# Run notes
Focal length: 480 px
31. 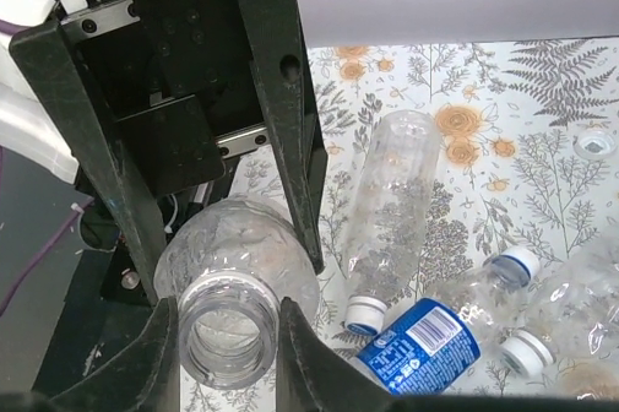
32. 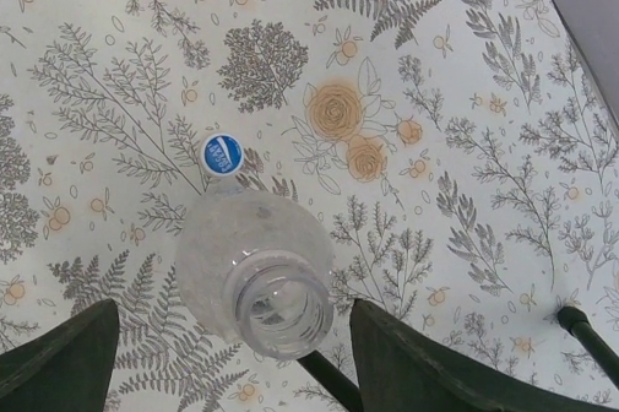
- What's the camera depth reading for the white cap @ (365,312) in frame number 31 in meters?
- 0.382 m
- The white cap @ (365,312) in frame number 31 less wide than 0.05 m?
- yes
